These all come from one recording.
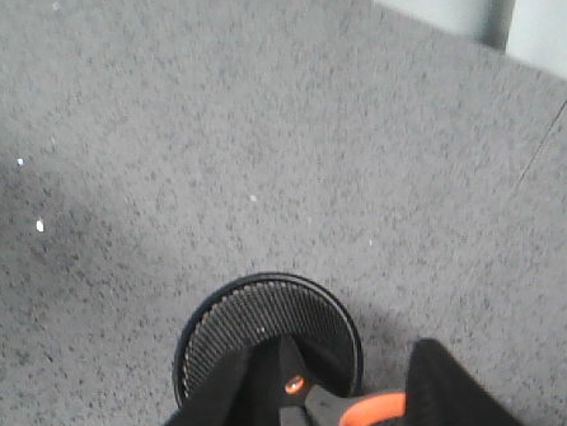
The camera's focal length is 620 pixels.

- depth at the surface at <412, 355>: 10.4 cm.
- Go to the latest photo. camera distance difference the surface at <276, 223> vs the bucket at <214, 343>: 11.3 cm.
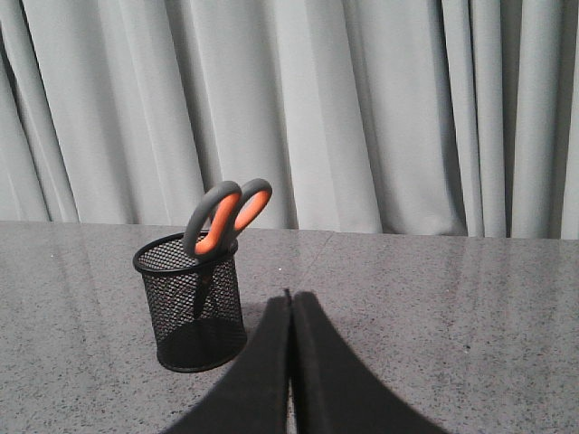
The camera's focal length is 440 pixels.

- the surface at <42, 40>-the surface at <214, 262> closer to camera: The surface at <214, 262>.
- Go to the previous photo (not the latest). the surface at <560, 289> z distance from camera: 38.4 cm.
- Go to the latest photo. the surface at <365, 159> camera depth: 63.7 cm.
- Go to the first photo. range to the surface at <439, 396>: 8.9 cm.
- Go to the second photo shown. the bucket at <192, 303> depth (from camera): 35.7 cm.
